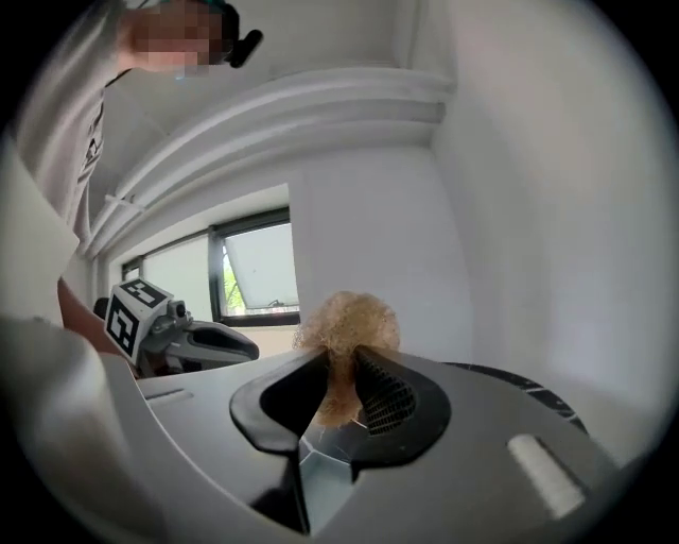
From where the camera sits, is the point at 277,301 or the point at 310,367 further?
the point at 277,301

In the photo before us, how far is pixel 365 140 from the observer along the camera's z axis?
89.4cm

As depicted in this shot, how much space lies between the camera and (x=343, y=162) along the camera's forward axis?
930 mm

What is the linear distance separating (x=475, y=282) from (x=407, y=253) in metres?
0.44

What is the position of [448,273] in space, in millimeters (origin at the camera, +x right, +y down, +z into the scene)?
(626, 27, 838)

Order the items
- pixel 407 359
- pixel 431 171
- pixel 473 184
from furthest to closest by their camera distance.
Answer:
pixel 431 171 > pixel 473 184 > pixel 407 359

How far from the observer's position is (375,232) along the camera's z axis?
88.4 cm

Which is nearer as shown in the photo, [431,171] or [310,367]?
[310,367]

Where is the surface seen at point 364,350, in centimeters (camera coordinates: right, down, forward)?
(1.5, 5.2, 9.6)

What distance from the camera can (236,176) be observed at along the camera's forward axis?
3.133 feet

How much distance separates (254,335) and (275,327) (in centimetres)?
22.5

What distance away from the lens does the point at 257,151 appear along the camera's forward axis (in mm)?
815

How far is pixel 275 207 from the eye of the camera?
1166mm

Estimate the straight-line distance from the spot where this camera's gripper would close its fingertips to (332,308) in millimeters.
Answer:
26

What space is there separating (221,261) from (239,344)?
4.719ft

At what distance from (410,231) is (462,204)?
0.36 metres

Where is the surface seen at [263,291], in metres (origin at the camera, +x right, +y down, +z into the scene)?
(-0.643, 0.187, 1.247)

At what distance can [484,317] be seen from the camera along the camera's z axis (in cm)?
69.4

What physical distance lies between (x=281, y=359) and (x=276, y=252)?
1.28m

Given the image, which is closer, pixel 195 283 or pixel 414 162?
pixel 414 162

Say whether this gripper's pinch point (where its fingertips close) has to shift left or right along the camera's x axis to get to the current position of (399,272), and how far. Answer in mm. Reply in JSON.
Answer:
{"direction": "right", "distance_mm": 329}

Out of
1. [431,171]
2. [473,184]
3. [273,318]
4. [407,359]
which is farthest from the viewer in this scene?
[273,318]

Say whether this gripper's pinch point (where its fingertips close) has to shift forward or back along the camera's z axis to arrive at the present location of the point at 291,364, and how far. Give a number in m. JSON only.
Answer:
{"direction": "back", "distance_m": 0.034}

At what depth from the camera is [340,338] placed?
104mm

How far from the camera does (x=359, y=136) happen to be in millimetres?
853

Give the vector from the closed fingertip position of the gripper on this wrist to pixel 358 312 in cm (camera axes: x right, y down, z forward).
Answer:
(1.9, -2.2, 0.4)

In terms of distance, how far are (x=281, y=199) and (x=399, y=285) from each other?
3.226 feet
